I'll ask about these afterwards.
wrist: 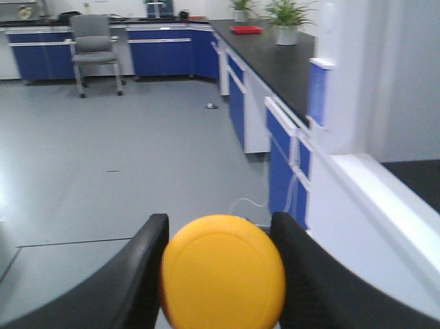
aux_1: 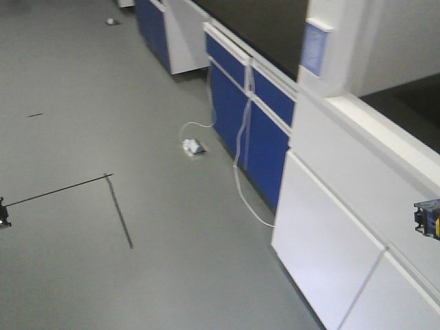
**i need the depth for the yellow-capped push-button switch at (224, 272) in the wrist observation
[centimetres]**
9.3cm

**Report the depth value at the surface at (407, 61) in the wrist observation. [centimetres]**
54.6cm

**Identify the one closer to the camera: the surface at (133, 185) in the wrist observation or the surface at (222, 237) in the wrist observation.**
the surface at (222, 237) in the wrist observation

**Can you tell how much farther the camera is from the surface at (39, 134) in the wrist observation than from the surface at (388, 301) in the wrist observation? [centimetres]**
298.6cm

